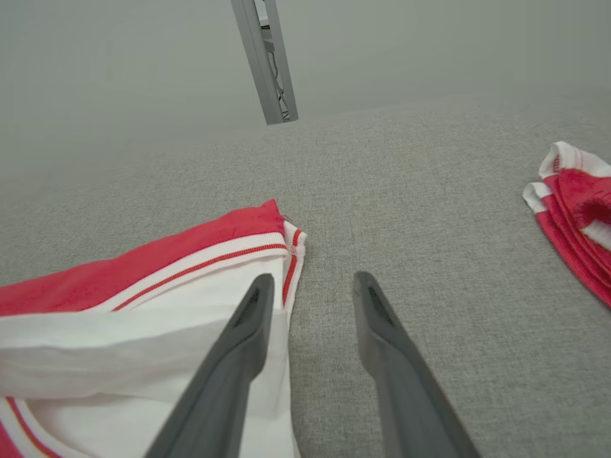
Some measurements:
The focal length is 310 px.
Estimate depth: point (384, 86). Reply in plain English.
Answer: Point (384, 86) sits 61.0 centimeters from the camera.
What's the depth of point (289, 233) in this frame? Reply in plain English.
Answer: By my estimate, point (289, 233) is 18.1 centimeters from the camera.
how much farther is point (9, 98) compared to point (321, 369)
Reply in plain English.
Answer: Point (9, 98) is more remote from the camera than point (321, 369) by 48.5 centimeters.
